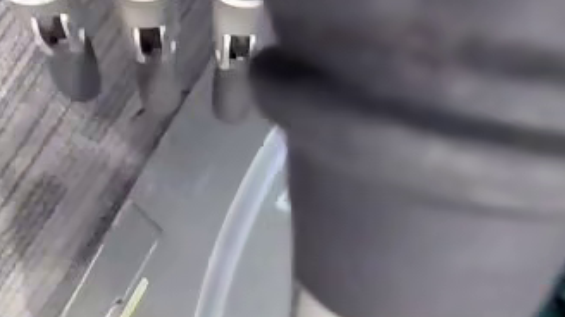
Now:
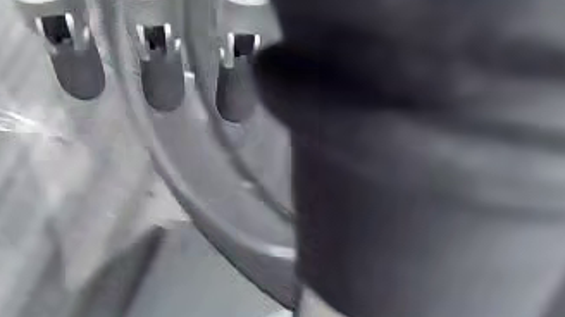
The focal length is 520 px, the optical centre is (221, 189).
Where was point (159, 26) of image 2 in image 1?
on the gripper
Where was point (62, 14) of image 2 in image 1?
on the gripper
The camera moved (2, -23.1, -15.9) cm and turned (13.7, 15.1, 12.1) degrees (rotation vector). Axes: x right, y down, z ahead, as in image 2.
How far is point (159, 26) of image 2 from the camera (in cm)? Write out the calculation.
Same point in image 1: it moves with the camera, so can't triangulate
Depth ~ 15.5 cm
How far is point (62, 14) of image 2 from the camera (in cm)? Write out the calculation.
Same point in image 1: it moves with the camera, so can't triangulate
Depth ~ 12.3 cm
